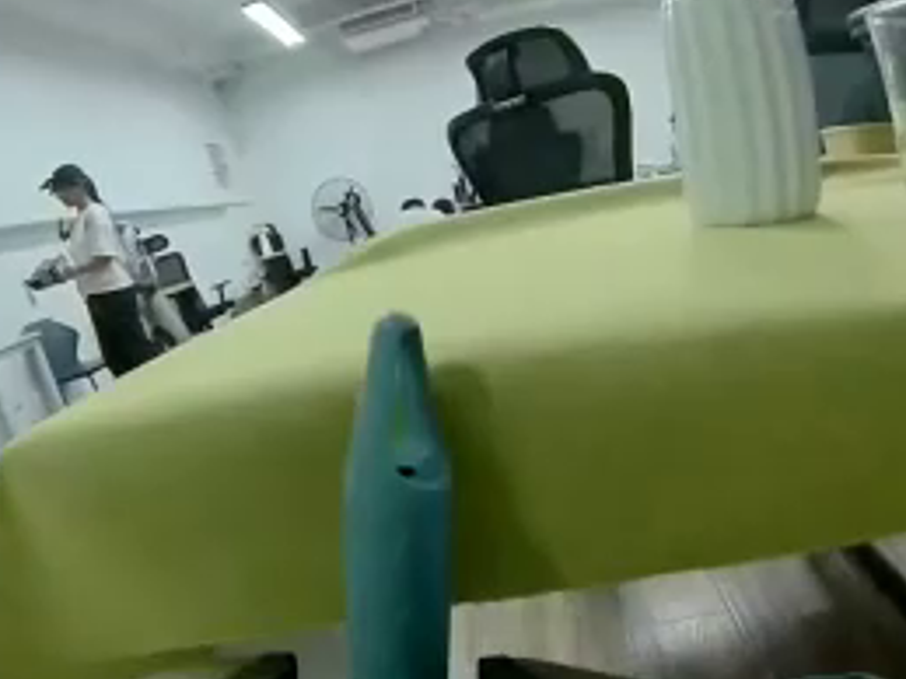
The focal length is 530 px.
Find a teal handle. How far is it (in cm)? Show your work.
Location: (393, 474)
Edge pixels: (348, 584), (449, 584)
Apparent size = 449 - 348 = 101 px
True size ≈ 1.7 cm
Distance from the camera = focal length * true size / apparent size = 530 * 1.7 / 101 = 8.9 cm
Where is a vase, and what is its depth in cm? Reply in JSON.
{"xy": [743, 113], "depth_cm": 16.9}
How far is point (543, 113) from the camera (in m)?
1.144
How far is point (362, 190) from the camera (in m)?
5.470
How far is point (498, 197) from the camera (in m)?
1.349
